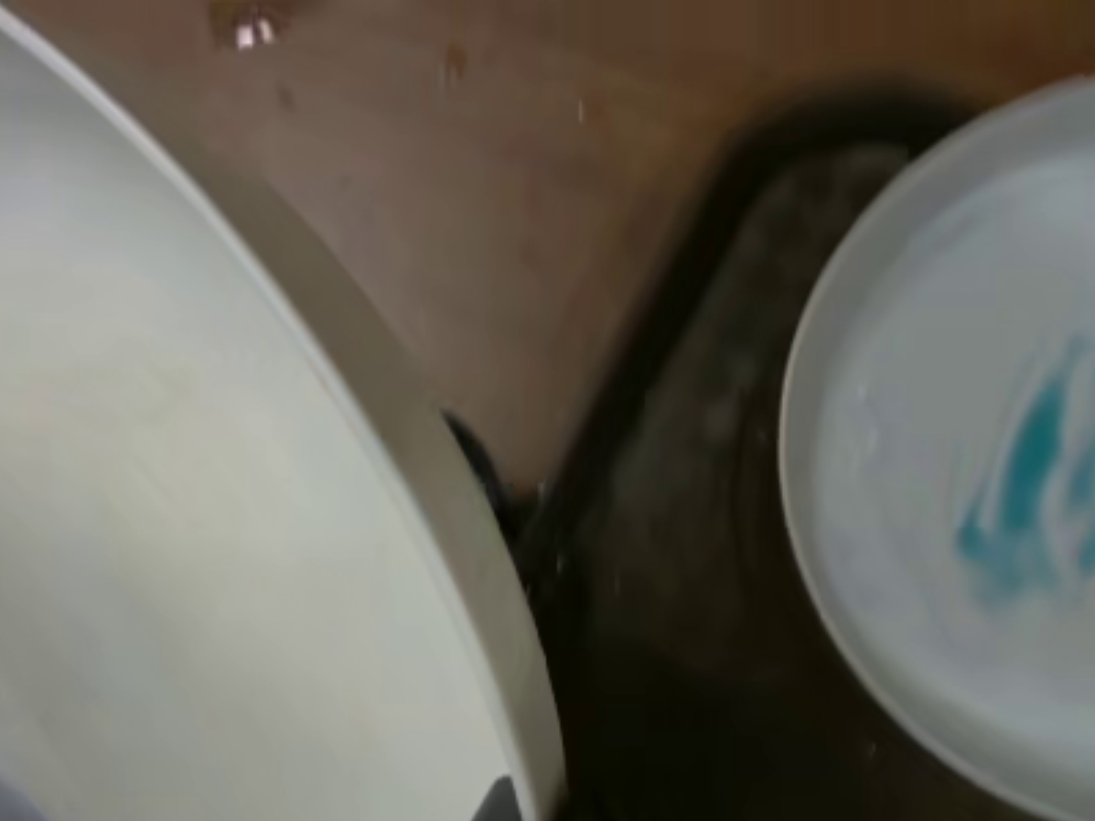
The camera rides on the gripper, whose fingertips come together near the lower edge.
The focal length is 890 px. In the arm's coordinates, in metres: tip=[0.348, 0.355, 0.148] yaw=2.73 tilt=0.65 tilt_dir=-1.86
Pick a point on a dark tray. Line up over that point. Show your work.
Dark tray: at (681, 594)
Where the gripper would land: (599, 739)
Error right in the image ≈ 0.022 m
Error up in the image ≈ 0.039 m
Image right, in the arm's axes = (cos(yaw), sin(yaw)) = (cos(2.73), sin(2.73)) = (-0.916, 0.400)
Image up, in the arm's axes = (-sin(yaw), cos(yaw)) = (-0.400, -0.916)
Move = error right × image right + error up × image up = 0.022 × (-0.916, 0.400) + 0.039 × (-0.400, -0.916) = (-0.036, -0.027) m
Goal = tip + move = (0.348, 0.355) + (-0.036, -0.027) = (0.312, 0.328) m
Distance to move = √((-0.036)² + (-0.027)²) = 0.045 m
Lined up already (within 0.02 m)? 0.045 ≥ 0.02, so no
